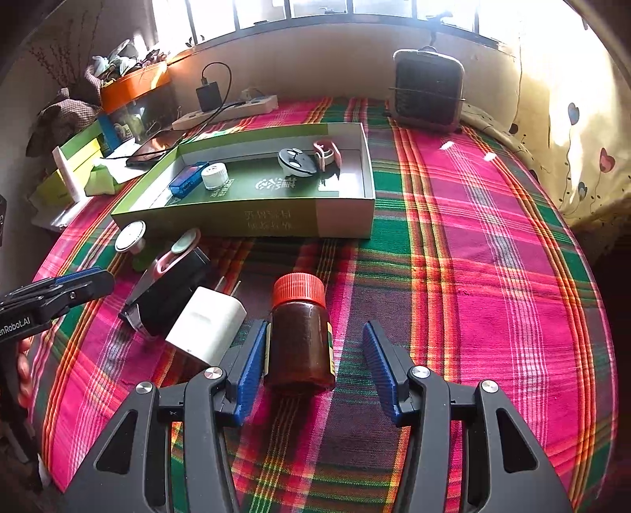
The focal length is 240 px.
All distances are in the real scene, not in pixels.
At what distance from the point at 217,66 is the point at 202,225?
58.5cm

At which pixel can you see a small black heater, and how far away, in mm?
(427, 91), 261 mm

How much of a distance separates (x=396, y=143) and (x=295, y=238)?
0.209 m

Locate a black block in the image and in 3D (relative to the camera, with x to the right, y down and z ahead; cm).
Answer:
(173, 284), at (-8.5, 1.2, 13.0)

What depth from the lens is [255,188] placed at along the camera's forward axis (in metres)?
0.224

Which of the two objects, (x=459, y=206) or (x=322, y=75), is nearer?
(x=459, y=206)

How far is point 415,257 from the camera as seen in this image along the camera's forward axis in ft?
0.510

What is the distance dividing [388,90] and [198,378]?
0.595 metres

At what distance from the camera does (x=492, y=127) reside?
31.3 cm

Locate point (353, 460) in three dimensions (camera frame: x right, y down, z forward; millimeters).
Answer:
(19, 91, 85)

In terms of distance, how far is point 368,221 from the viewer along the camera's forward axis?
15.7 centimetres

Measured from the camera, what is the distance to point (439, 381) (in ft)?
0.225

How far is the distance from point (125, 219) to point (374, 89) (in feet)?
1.769

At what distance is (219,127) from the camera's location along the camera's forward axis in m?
0.397

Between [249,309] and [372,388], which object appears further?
[249,309]

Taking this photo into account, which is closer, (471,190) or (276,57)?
(471,190)

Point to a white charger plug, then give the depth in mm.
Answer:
[207, 325], 116 mm

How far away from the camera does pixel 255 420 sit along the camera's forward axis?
10.1 centimetres

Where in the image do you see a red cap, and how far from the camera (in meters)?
(299, 289), 0.115 meters

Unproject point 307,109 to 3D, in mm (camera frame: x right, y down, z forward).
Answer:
(-13, -305, 407)

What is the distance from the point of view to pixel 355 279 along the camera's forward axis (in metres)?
0.149
